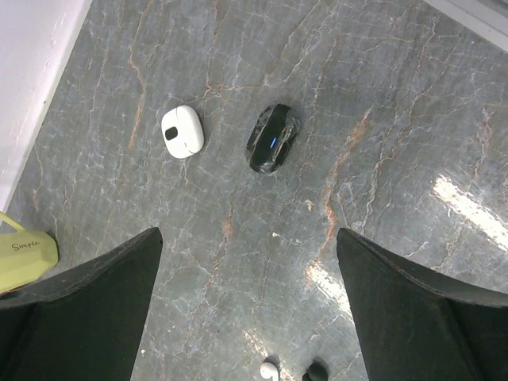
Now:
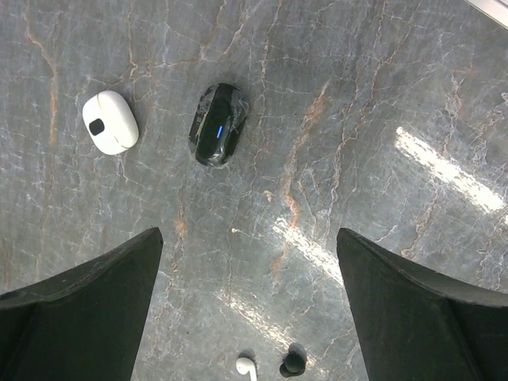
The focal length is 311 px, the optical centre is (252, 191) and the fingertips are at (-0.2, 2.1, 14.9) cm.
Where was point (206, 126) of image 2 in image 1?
[262, 137]
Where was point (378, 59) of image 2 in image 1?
[416, 91]
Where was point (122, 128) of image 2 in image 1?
[192, 136]
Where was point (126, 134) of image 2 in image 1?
[194, 141]
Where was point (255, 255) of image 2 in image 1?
[291, 259]
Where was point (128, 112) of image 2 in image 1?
[198, 123]
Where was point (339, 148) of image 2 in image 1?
[376, 165]
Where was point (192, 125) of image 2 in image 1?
[250, 137]
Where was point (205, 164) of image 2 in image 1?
[256, 171]
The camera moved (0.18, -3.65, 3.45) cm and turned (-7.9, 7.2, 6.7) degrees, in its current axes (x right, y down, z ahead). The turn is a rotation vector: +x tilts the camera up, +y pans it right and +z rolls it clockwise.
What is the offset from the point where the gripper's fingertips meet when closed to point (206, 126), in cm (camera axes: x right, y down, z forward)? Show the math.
Match in image 1: (262, 137)
Lens distortion: small
Without the rotation = (262, 137) rotated by (7.9, -7.2, -6.7) degrees = (213, 93)
Parallax in y = 93 − 126 = -33 px
Pixels from centre = 93 − 191 = -98 px
Depth = (focal length × move down − pixels from centre × move ahead) / parallax = (311 × (-3.65) − (-98) × 3.45) / (-33) = (-1135.15 − (-338.1)) / (-33) = -797.05 / (-33) = 24.2 cm
Right of the camera = (x − centre x) × depth / focal length = (206 − 252) × 24.2 / 311 = -3.6 cm
Down from the camera = (y − centre y) × depth / focal length = (126 − 191) × 24.2 / 311 = -5.1 cm
From the fingertips = (right, down, depth) − fingertips = (-3.6, -5.1, 24.2) − (-0.2, 2.1, 14.9) = (-3.4, -7.2, 9.3) cm
Would closing now pinch that exact spot? no
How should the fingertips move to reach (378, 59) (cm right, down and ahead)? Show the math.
Match in image 1: (416, 91)
Lens distortion: small
Without the rotation = (416, 91) rotated by (7.9, -7.2, -6.7) degrees = (362, 32)
Parallax in y = 32 − 59 = -27 px
Pixels from centre = 32 − 191 = -159 px
Depth = (focal length × move down − pixels from centre × move ahead) / parallax = (311 × (-3.65) − (-159) × 3.45) / (-27) = (-1135.15 − (-548.55)) / (-27) = -586.6 / (-27) = 21.7 cm
Right of the camera = (x − centre x) × depth / focal length = (378 − 252) × 21.7 / 311 = 8.8 cm
Down from the camera = (y − centre y) × depth / focal length = (59 − 191) × 21.7 / 311 = -9.2 cm
From the fingertips = (right, down, depth) − fingertips = (8.8, -9.2, 21.7) − (-0.2, 2.1, 14.9) = (9.0, -11.3, 6.8) cm
Would closing now pinch that exact spot? no
